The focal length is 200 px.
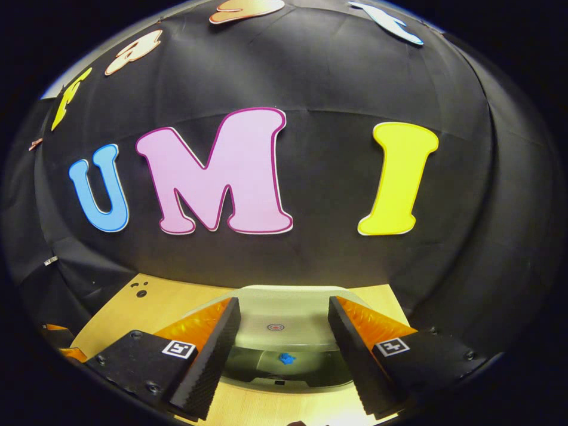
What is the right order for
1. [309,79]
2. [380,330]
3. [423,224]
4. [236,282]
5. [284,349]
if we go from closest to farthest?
[380,330], [284,349], [309,79], [423,224], [236,282]

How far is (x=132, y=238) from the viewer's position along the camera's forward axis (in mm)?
475

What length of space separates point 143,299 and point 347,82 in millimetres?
1002

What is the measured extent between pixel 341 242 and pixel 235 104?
409 mm

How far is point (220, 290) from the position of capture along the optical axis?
62.4 cm

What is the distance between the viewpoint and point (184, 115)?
0.990ft

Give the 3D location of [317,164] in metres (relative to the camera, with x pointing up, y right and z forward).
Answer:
(0.103, 0.063, 0.346)

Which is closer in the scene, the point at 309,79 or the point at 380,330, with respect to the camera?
the point at 380,330

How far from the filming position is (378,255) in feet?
1.517

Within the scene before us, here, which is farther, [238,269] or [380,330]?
[238,269]

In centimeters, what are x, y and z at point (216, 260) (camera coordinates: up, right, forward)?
(-15.1, -19.2, 50.5)

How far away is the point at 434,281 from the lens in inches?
19.52

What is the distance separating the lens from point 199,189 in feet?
1.242

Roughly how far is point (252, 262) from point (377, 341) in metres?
0.451

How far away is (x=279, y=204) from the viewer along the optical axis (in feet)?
1.279

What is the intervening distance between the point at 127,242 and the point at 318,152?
2.182 feet

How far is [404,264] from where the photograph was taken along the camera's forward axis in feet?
1.584

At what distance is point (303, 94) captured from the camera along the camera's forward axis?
284mm

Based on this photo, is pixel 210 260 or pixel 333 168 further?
pixel 210 260

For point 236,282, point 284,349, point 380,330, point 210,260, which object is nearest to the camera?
point 380,330

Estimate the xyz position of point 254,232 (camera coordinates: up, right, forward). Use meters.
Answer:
(-0.049, -0.068, 0.430)

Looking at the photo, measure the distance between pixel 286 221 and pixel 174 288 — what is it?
600mm

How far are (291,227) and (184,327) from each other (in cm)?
34.6
